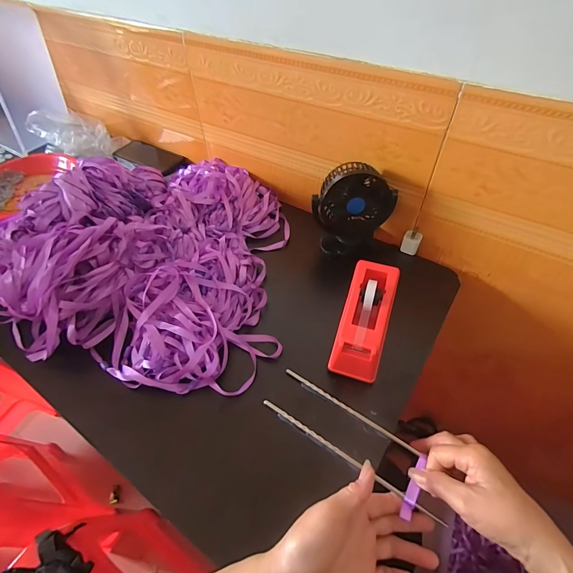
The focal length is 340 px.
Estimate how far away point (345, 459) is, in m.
0.374
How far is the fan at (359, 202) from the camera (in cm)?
54.4
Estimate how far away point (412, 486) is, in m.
0.351
